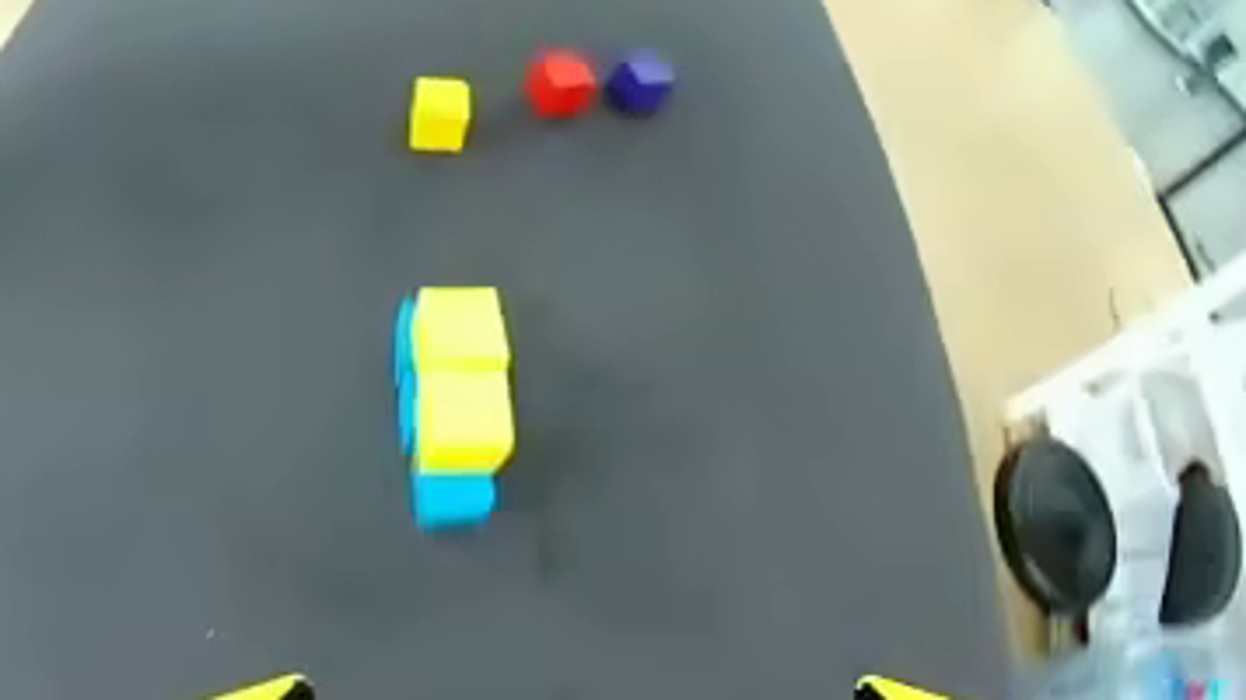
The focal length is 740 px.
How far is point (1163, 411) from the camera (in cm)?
128.0
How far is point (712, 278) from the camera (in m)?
0.44
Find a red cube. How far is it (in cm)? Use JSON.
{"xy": [561, 85], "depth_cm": 42.2}
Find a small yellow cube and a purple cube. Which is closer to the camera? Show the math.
Small yellow cube: at (460, 330), depth ≈ 26.6 cm
Purple cube: at (638, 85), depth ≈ 45.1 cm
Depths: 26.6 < 45.1
Closer to the camera: small yellow cube
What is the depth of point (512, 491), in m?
0.34
